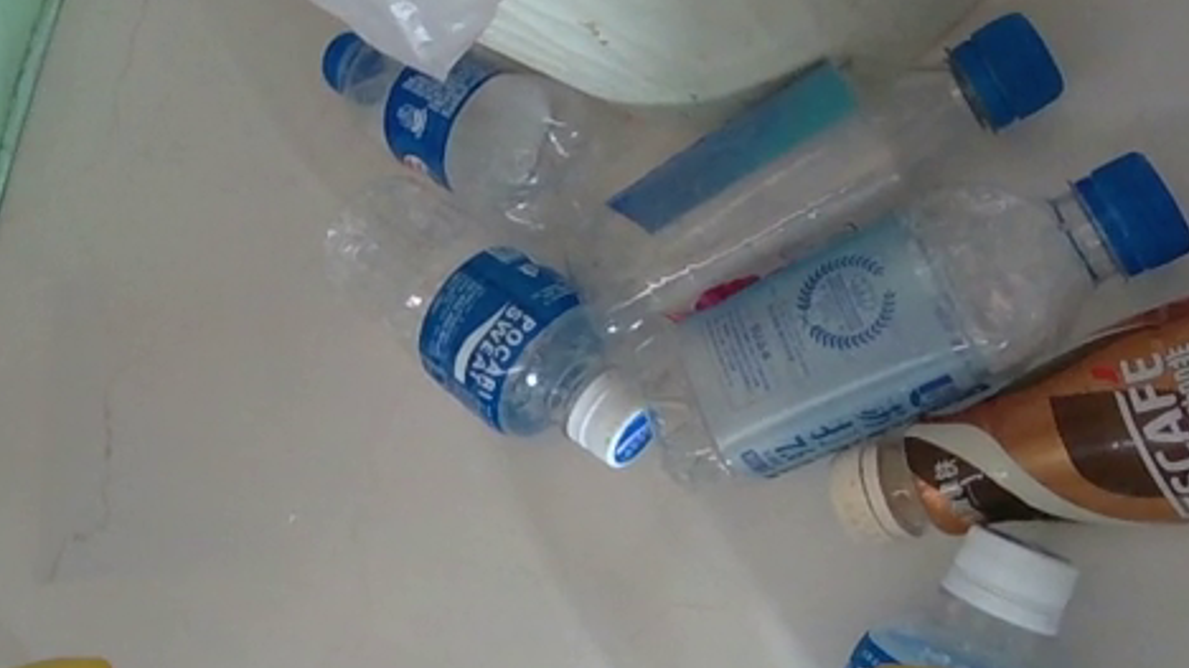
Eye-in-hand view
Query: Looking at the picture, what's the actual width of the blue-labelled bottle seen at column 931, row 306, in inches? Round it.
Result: 2 inches
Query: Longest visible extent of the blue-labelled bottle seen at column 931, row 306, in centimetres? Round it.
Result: 16 centimetres
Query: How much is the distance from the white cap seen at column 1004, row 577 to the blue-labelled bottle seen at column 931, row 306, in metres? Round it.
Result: 0.08 metres
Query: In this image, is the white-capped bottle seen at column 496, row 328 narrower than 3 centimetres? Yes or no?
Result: No
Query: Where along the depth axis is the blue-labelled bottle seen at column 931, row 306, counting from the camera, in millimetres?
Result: 282 millimetres
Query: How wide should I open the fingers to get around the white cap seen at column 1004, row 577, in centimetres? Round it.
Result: 2 centimetres
